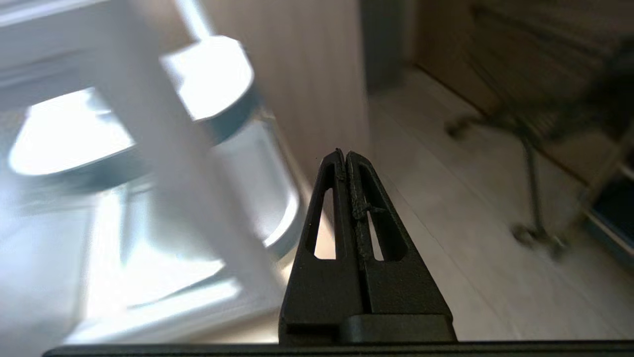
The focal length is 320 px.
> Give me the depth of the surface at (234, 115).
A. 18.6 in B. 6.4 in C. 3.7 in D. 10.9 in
A
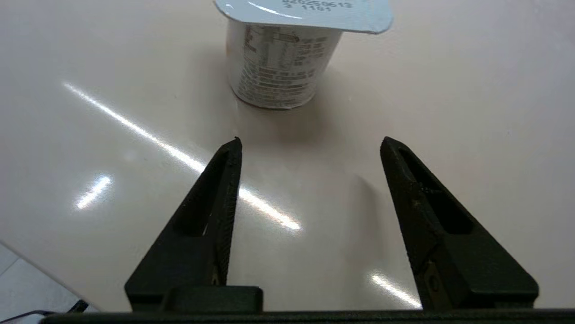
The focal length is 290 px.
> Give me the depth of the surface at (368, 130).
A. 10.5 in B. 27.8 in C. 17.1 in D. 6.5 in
D
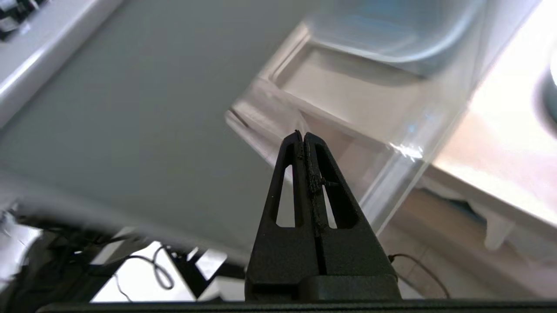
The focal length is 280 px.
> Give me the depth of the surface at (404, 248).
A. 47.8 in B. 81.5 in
A
